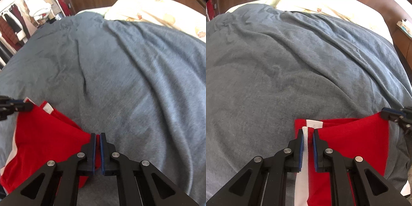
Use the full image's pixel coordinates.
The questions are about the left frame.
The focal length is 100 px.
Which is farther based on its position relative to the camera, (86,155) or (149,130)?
(149,130)

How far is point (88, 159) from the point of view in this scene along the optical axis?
0.07m

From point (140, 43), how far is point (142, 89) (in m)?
0.18

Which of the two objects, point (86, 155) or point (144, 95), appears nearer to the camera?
point (86, 155)

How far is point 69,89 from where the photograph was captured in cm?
20.7

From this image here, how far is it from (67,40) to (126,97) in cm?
38.3

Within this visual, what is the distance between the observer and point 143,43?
0.23m

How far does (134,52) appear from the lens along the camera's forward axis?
0.21 m

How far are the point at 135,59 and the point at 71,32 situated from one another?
1.320ft

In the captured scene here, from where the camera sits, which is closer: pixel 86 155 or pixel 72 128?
pixel 86 155

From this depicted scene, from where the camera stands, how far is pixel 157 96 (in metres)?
0.14

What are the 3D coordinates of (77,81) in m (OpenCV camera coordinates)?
(-0.056, -0.048, 0.210)

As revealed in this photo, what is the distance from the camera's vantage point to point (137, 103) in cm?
15.1

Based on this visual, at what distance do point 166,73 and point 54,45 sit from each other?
18.58 inches

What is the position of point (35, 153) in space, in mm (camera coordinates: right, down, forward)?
(-123, 92, 130)

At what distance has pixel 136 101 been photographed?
6.00 inches

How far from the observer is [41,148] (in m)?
0.13
